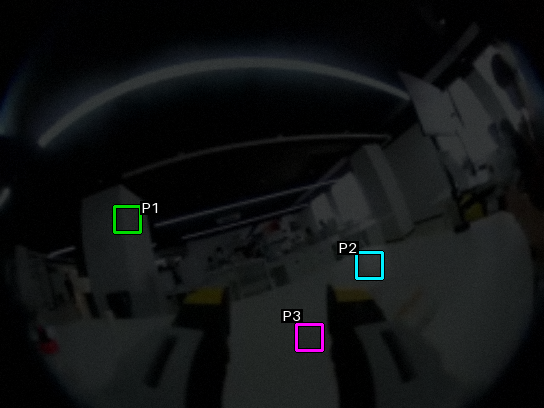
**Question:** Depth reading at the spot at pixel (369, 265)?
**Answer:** 0.8 m

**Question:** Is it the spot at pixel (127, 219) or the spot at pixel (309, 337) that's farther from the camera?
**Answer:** the spot at pixel (127, 219)

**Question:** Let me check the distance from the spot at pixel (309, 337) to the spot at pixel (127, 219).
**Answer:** 3.1 m

